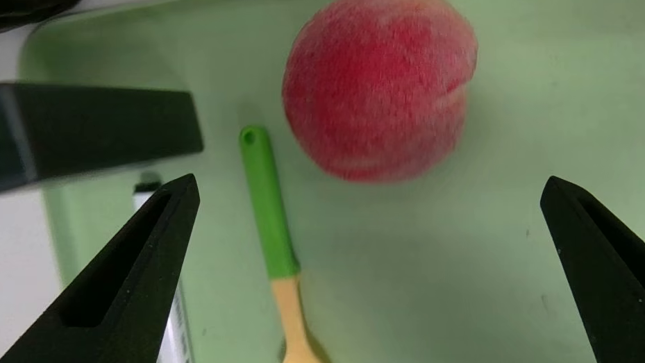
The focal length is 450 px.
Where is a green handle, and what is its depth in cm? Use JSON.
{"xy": [284, 268], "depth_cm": 22.4}
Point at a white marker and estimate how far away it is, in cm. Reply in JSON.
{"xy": [176, 356], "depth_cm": 25.8}
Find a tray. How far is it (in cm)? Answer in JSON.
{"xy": [620, 89], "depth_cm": 17.6}
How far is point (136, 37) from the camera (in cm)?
23.6
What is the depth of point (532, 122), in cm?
18.8
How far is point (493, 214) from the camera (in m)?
0.201
